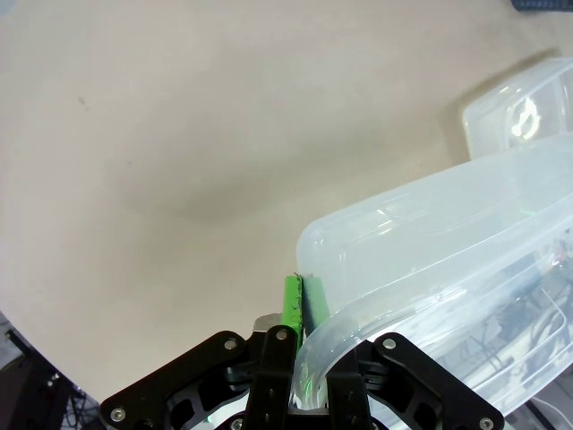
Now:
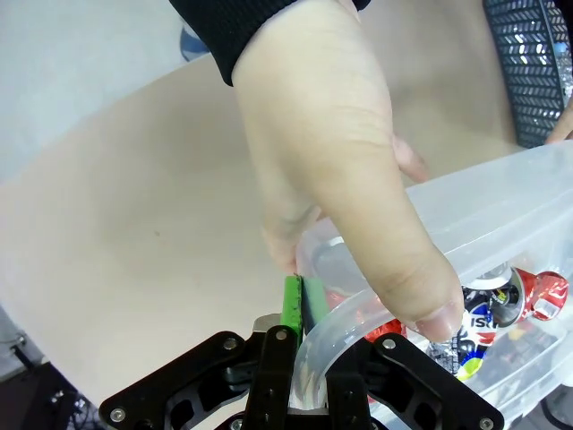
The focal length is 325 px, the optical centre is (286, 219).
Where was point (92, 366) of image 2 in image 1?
[29, 298]
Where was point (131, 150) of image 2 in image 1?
[55, 15]
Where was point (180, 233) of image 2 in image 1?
[104, 95]
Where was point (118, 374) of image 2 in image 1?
[56, 305]
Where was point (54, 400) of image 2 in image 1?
[49, 384]
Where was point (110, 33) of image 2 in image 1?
out of view
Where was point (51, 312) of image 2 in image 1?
out of view
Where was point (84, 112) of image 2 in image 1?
out of view
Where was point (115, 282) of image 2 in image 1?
[39, 173]
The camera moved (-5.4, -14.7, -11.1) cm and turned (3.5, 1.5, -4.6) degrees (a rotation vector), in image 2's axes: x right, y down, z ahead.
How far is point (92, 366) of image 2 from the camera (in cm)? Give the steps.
In image 1: (29, 298)
Lens distortion: too large to triangulate
Estimated depth ~ 44.2 cm
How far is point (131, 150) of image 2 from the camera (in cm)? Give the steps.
In image 1: (55, 15)
Lens distortion: too large to triangulate
Estimated depth ~ 35.8 cm
